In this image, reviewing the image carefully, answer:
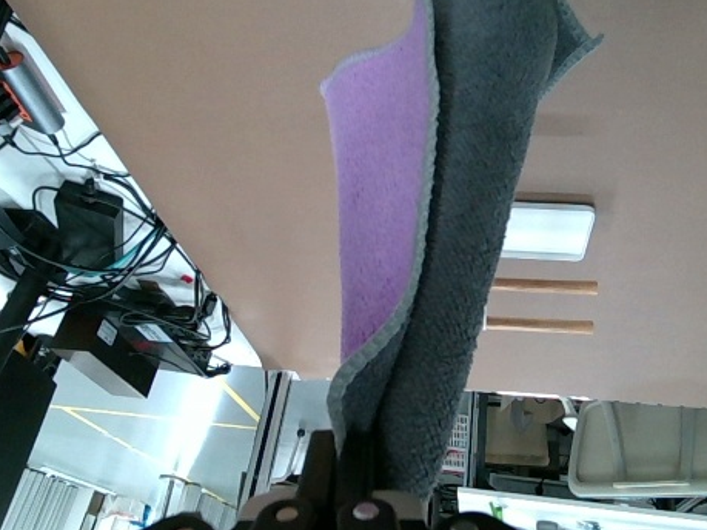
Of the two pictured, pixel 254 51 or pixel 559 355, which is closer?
pixel 254 51

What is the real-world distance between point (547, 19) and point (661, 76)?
0.405 meters

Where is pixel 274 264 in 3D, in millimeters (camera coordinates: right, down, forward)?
(-113, -2, 876)

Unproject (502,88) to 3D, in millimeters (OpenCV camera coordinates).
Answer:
(39, -47, 154)

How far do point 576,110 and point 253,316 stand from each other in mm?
668

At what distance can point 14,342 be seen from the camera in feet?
2.913

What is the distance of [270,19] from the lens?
1.706ft

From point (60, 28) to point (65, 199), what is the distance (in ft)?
0.995

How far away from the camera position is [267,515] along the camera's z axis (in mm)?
119

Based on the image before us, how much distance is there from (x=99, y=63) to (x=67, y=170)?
23.4cm

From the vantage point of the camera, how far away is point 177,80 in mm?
604

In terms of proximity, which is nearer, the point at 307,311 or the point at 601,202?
the point at 601,202

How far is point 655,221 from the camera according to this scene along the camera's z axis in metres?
0.638

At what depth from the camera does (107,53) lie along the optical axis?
0.592 meters

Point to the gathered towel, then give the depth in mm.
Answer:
(465, 210), 154 mm

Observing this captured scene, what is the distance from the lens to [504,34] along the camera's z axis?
0.152 meters

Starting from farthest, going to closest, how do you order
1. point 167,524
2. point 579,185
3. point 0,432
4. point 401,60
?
1. point 0,432
2. point 579,185
3. point 401,60
4. point 167,524

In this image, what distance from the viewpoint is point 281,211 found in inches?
29.89
